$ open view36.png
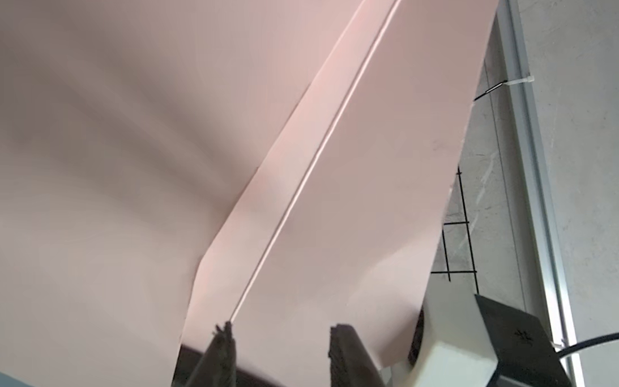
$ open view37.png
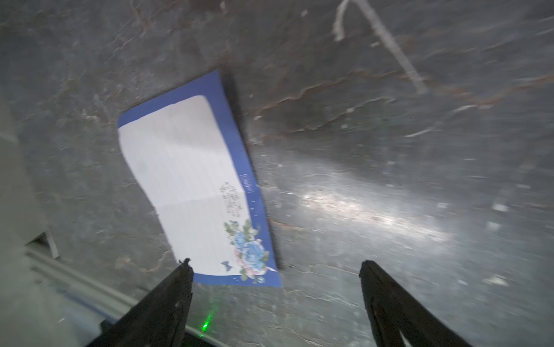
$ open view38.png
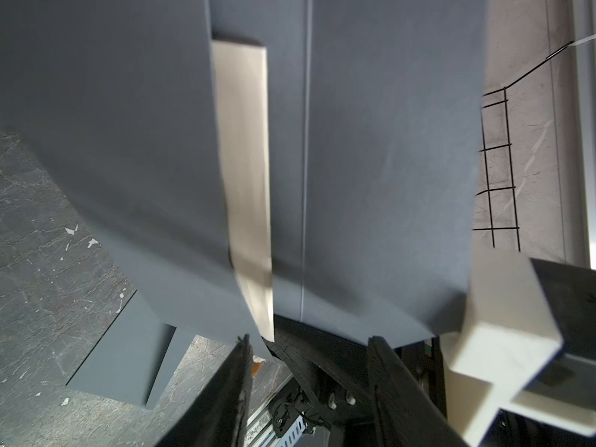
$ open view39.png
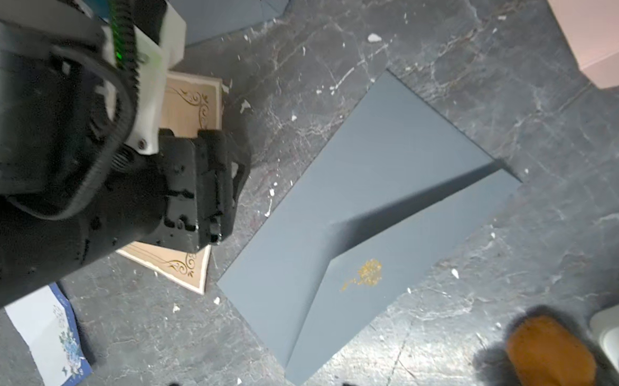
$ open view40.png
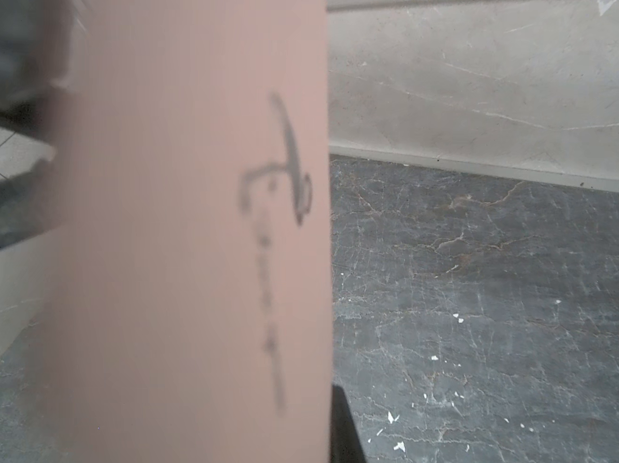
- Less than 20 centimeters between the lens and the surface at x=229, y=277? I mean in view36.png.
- yes
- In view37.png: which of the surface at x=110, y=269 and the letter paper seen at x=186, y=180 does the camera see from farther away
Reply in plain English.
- The surface at x=110, y=269 is further away.
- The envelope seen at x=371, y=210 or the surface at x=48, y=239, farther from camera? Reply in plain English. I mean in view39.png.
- The envelope seen at x=371, y=210 sits farther back.
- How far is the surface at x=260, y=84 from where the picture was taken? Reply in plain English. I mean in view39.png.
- Somewhere near 29.1 centimeters.
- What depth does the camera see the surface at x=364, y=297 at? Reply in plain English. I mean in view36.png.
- The camera is 13.6 centimeters from the surface at x=364, y=297.
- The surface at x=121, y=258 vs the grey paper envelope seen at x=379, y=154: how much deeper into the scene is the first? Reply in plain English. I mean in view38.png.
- by 7.8 centimeters
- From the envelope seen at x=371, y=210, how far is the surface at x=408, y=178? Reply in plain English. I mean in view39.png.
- The distance is about 3.3 centimeters.
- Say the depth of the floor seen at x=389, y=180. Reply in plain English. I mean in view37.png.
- 12.7 centimeters.
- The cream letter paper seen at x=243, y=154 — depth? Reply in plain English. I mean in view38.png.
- Looks like 6.7 centimeters.
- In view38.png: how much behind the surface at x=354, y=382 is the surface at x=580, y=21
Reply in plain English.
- 21.9 centimeters more distance.
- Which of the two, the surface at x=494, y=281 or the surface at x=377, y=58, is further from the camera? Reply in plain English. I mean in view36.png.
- The farther one is the surface at x=494, y=281.
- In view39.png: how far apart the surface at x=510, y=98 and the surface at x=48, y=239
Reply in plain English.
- Around 25.8 centimeters, point to point.
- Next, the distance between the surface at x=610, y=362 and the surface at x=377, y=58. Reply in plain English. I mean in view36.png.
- Estimated: 71.4 centimeters.
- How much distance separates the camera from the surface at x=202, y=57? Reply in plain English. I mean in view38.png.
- 5.2 centimeters from the camera.
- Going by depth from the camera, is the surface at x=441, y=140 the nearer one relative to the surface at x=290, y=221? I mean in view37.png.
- yes
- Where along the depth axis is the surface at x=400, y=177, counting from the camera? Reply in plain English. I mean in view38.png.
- The surface at x=400, y=177 sits about 5.7 centimeters away.
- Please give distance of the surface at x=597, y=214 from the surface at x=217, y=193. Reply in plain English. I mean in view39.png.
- roughly 22.2 centimeters
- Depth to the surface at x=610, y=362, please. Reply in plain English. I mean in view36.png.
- Estimated at 61.7 centimeters.
